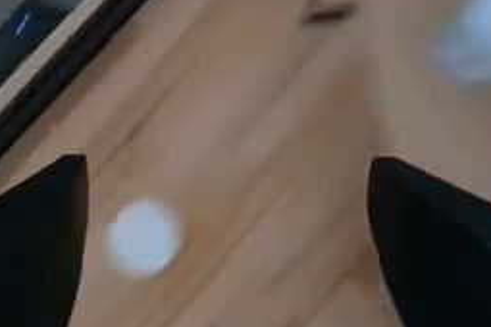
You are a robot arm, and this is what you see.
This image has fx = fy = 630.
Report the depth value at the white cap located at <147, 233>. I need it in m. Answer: approximately 0.39 metres
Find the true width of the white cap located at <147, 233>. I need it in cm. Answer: approximately 5 centimetres
